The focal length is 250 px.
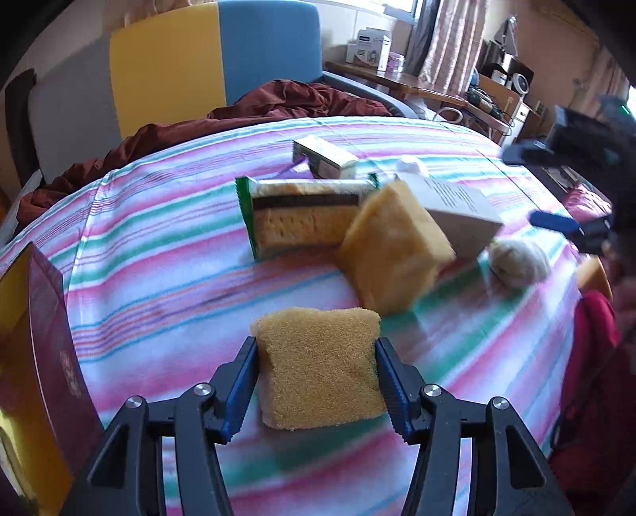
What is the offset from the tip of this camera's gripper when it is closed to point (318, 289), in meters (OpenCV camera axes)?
(0.001, -0.026, 0.036)

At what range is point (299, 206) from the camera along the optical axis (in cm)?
16.6

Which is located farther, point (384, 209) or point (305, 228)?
point (305, 228)

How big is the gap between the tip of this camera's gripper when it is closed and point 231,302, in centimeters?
6.3

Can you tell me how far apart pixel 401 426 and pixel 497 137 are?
2.266 meters

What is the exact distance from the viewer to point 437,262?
0.114 meters

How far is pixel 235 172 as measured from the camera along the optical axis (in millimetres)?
238

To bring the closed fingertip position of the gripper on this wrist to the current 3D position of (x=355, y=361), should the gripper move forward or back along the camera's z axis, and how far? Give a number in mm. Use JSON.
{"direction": "back", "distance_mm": 27}

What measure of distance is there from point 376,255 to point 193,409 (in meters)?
0.118

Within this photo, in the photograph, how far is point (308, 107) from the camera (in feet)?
1.589

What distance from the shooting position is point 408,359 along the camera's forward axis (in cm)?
14.2

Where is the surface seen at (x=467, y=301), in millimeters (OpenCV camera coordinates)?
(124, 20, 173)

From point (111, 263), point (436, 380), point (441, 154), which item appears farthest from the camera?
point (441, 154)

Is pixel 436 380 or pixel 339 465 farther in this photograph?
pixel 436 380

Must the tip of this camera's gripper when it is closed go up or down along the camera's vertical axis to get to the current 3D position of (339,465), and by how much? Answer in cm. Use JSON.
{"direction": "down", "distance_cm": 6.6}

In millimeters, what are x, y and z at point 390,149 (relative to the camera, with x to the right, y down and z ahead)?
(109, -189, 311)

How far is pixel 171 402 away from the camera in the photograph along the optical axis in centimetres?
6.7

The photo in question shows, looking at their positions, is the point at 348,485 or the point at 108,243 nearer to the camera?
the point at 348,485

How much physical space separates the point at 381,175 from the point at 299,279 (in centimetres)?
17.7

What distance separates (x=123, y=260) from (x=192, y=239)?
0.070 meters

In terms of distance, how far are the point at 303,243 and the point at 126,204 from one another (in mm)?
213

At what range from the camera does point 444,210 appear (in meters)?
0.155

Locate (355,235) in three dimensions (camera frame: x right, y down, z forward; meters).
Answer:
(0.025, -0.026, 0.153)

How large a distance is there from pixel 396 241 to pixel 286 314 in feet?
0.223

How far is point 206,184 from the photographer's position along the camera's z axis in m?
0.223

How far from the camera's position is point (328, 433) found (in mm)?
113

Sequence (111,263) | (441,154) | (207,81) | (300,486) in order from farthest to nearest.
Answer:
1. (207,81)
2. (441,154)
3. (111,263)
4. (300,486)
